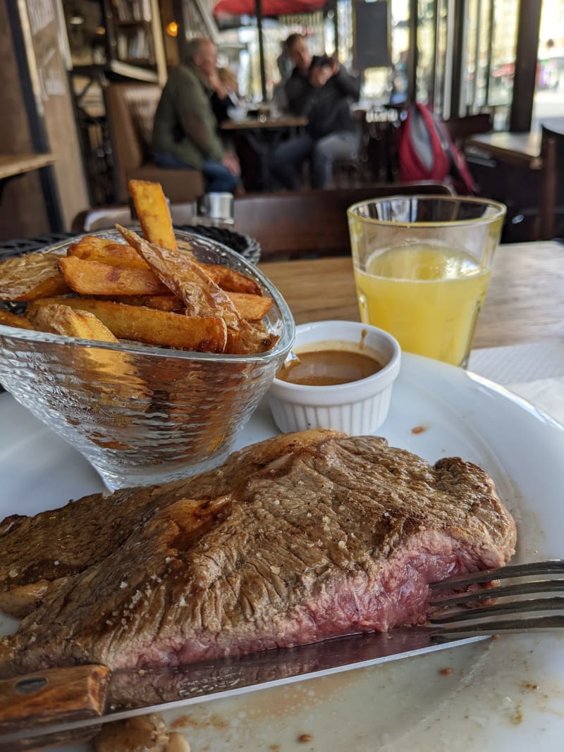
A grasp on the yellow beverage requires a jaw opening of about 7.2 cm.
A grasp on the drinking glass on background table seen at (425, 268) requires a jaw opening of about 8.9 cm.
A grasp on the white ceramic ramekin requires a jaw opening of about 6.8 cm.
